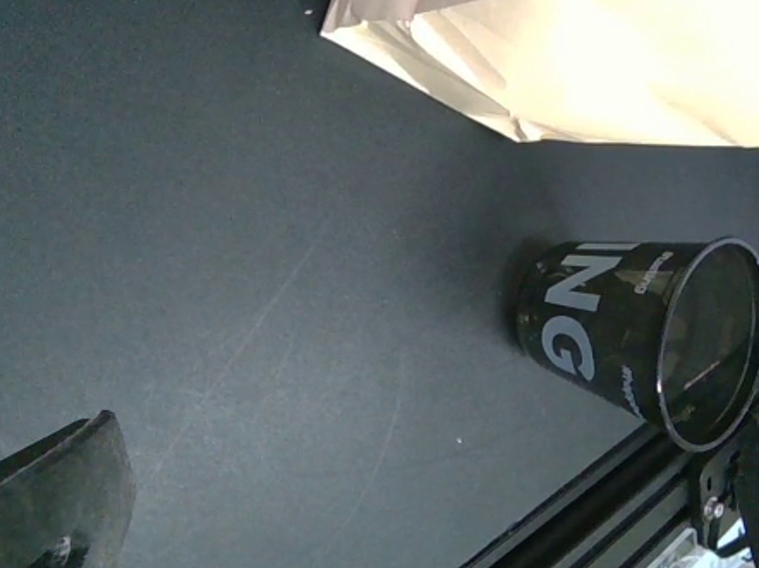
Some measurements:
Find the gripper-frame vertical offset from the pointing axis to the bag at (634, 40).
up: 3.8 cm
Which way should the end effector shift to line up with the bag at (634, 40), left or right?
right
